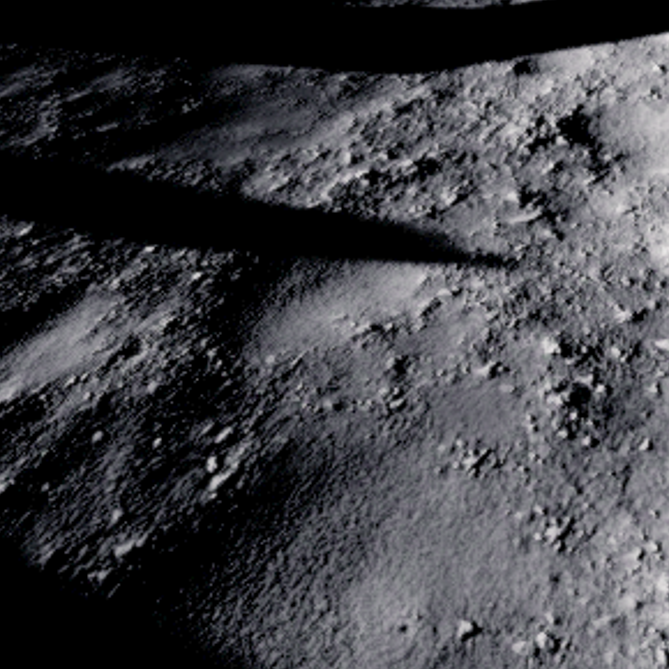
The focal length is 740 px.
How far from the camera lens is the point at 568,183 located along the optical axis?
389cm

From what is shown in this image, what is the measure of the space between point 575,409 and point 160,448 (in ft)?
4.91

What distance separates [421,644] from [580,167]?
2.89 metres

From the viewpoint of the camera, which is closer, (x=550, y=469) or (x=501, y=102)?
(x=550, y=469)

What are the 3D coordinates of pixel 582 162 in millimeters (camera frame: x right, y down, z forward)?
(1412, -980, 4026)

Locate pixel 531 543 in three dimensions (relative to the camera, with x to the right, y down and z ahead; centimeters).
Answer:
(58, 60, 218)

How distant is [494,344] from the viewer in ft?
9.52

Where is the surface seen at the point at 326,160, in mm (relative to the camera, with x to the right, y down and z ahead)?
(-43, -1159, 4803)

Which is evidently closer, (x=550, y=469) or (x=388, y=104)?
(x=550, y=469)

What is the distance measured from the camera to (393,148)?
15.7 feet

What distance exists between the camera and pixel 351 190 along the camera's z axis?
14.2ft

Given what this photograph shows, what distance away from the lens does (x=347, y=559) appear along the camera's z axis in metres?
2.26

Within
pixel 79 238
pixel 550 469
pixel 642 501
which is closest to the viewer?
pixel 642 501

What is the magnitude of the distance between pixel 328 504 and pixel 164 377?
3.38 feet

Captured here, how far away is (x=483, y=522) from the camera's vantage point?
227 cm

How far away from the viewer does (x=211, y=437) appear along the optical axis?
9.13 feet

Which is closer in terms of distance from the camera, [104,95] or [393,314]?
[393,314]

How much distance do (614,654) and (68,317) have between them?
111 inches

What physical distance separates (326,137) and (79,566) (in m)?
3.54

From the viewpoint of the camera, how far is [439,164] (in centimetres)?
442

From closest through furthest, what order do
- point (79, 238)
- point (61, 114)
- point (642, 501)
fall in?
1. point (642, 501)
2. point (79, 238)
3. point (61, 114)

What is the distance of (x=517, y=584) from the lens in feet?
6.85

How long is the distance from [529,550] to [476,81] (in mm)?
4289
